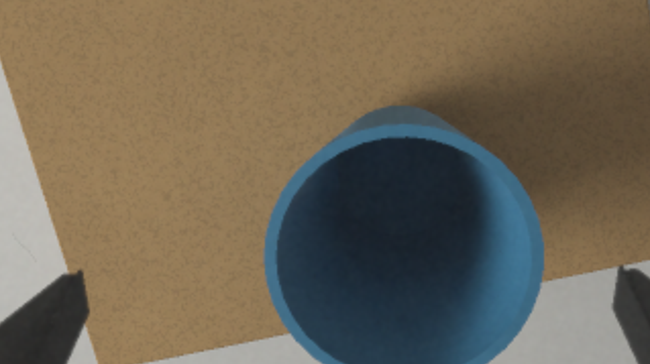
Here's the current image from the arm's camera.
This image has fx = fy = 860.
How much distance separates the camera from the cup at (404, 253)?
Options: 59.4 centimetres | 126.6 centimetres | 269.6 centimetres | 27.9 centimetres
27.9 centimetres
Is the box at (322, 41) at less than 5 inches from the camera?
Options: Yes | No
No
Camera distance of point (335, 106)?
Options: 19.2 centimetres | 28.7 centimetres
28.7 centimetres
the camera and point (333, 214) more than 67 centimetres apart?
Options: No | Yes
No
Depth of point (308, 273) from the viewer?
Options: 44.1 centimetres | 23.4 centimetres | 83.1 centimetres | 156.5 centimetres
23.4 centimetres
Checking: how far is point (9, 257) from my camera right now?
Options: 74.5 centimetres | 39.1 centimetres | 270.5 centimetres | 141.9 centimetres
39.1 centimetres
